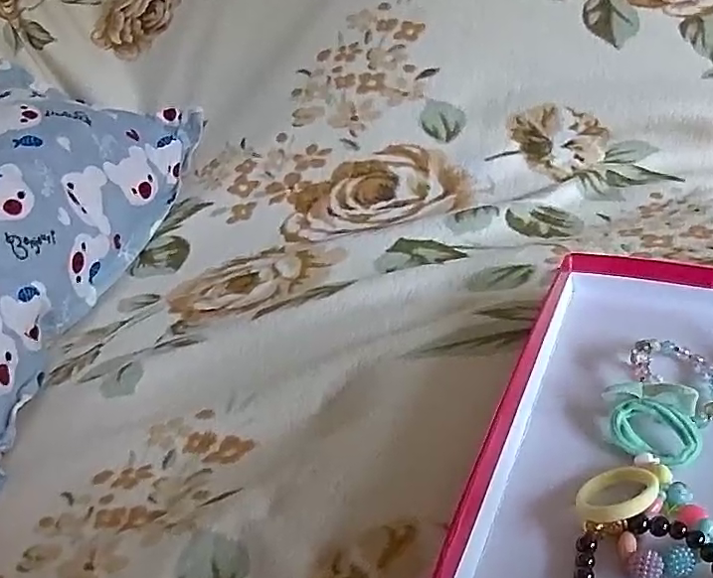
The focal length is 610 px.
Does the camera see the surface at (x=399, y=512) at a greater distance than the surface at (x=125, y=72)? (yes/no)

no

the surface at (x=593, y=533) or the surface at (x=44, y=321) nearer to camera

the surface at (x=593, y=533)

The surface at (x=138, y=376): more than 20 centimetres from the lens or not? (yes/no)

yes

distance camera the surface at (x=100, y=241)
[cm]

59.9 centimetres

